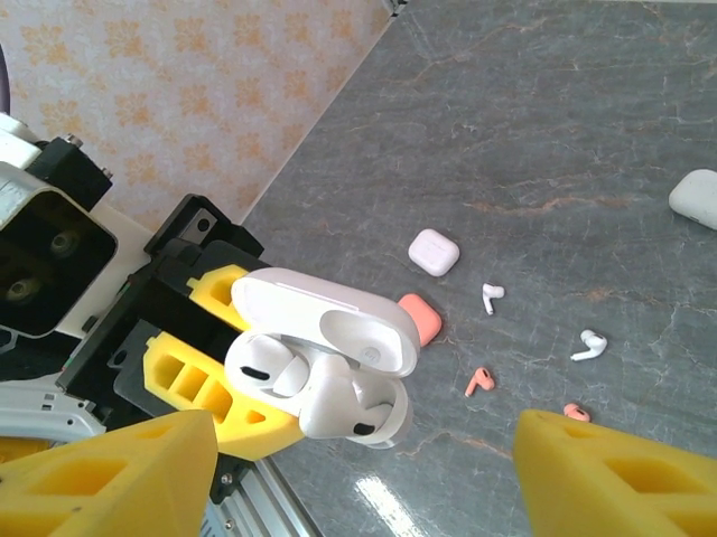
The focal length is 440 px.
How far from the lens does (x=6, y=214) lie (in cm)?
11.9

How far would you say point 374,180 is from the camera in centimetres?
63.2

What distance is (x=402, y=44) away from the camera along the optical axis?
733mm

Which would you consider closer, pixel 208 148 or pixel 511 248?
pixel 511 248

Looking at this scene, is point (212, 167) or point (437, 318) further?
point (212, 167)

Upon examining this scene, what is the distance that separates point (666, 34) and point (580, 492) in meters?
0.59

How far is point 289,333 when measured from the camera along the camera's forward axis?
132 mm

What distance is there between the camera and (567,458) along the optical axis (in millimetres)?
71

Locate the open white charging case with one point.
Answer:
(336, 324)

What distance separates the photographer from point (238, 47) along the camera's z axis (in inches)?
28.18

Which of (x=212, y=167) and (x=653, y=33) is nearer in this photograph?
(x=653, y=33)

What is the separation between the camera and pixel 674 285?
1.234ft

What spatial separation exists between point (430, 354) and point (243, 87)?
0.56 meters

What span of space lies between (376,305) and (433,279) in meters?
0.39

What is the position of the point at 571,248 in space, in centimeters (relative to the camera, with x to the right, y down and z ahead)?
(21.0, -1.6, 43.7)

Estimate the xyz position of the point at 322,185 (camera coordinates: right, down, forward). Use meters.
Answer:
(-0.064, -0.126, 0.691)

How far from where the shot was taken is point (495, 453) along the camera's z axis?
1.302 feet

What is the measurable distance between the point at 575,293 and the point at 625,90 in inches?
9.64
